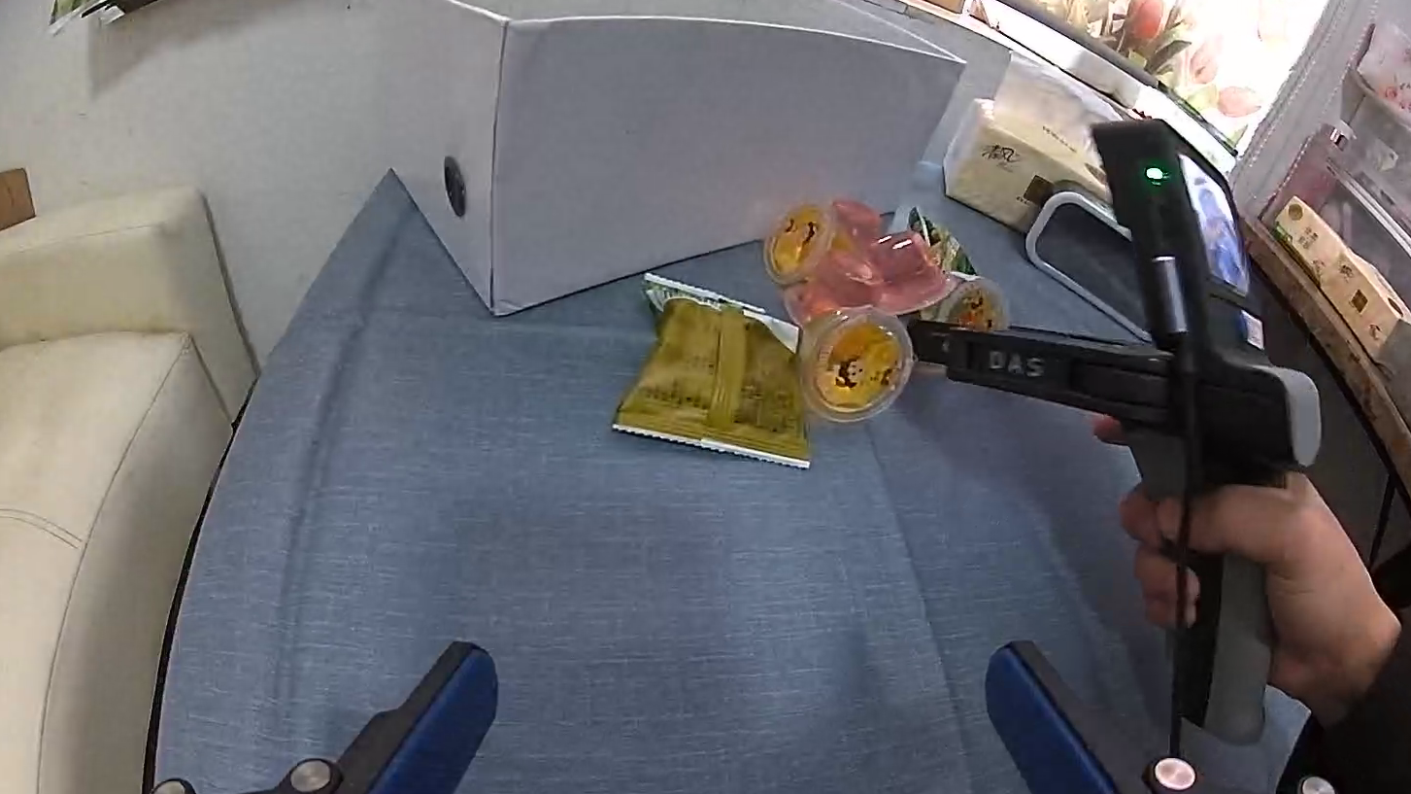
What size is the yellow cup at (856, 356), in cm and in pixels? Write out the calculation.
Actual size: about 4.3 cm
Edges: (851, 309), (863, 420)
Size in pixels = sqrt((863 - 851)^2 + (420 - 309)^2) = 112 px
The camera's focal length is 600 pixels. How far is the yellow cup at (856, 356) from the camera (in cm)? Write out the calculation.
Depth = focal length * actual size / size in pixels = 600 * 4.3 / 112 = 23.0 cm
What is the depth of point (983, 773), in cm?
16.1
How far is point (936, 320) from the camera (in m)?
0.252
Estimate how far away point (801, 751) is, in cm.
15.4
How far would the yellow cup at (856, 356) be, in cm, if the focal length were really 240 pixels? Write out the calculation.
Depth = focal length * actual size / size in pixels = 240 * 4.3 / 112 = 9.2 cm
